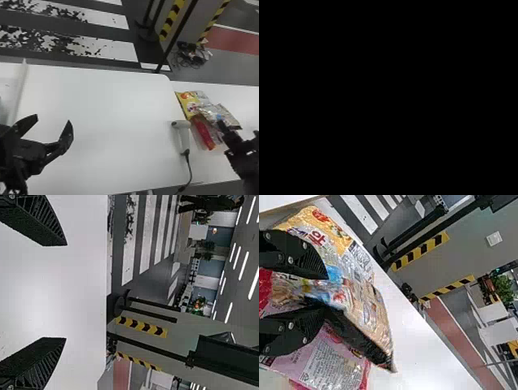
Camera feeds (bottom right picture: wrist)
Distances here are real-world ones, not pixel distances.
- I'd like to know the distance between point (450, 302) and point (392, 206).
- approximately 8.3 feet
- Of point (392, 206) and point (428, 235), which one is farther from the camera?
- point (392, 206)
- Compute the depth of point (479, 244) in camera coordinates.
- approximately 6.5 feet
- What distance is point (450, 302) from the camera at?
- approximately 13.8 feet
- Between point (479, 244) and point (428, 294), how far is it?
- approximately 2.9 feet
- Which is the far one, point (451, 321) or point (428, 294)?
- point (451, 321)
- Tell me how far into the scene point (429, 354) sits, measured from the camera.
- approximately 1.9 feet
